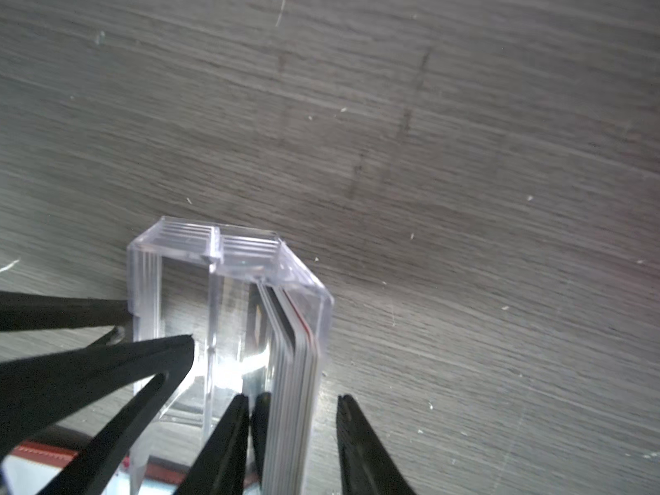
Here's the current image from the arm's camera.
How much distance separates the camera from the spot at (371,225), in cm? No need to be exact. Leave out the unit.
13
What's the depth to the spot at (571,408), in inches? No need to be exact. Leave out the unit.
6
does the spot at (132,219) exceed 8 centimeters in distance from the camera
Yes
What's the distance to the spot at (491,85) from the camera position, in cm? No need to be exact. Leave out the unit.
12
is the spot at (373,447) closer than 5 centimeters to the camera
No
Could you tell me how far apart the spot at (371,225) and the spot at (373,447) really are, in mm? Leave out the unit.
81
